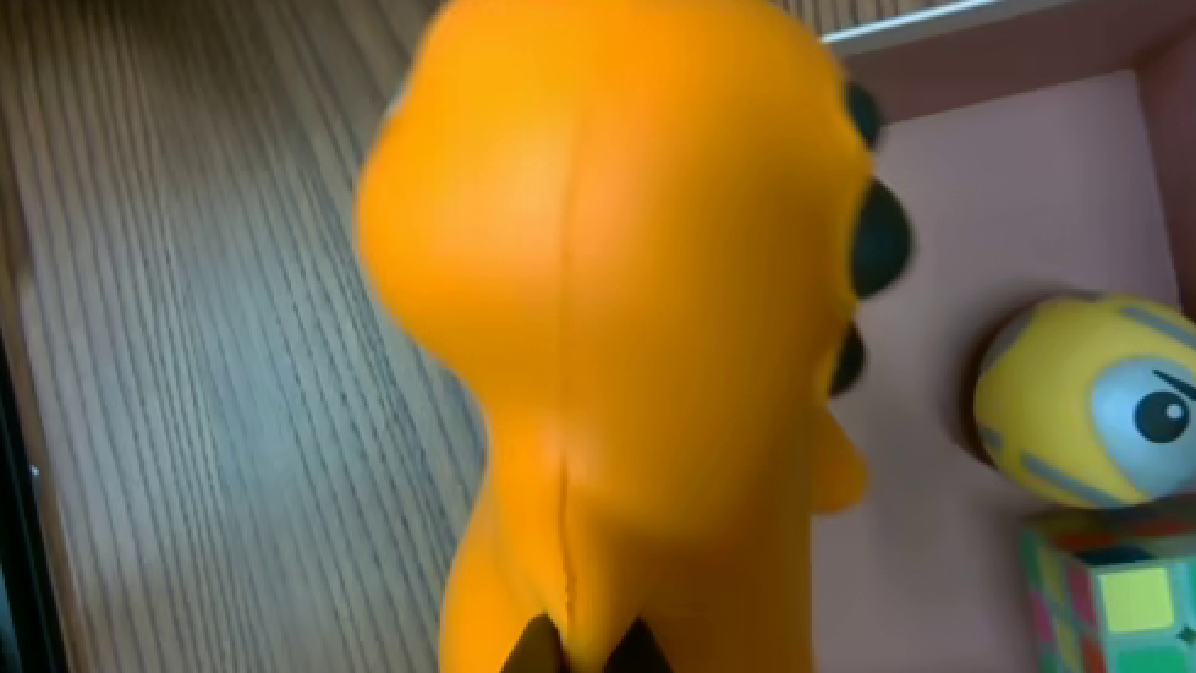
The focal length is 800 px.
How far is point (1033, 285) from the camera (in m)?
0.244
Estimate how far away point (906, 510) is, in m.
0.253
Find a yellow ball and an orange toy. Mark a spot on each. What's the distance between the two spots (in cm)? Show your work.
Yellow ball: pixel (1106, 392), depth ≈ 18.9 cm
Orange toy: pixel (622, 192), depth ≈ 7.8 cm
Difference across the image ≈ 12.4 cm
Depth difference = 18.9 - 7.8 = 11.1 cm
Straight-line distance = sqrt(difference across the image^2 + depth difference^2) = sqrt(12.4^2 + 11.1^2) = 16.6 cm
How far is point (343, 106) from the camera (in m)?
0.290
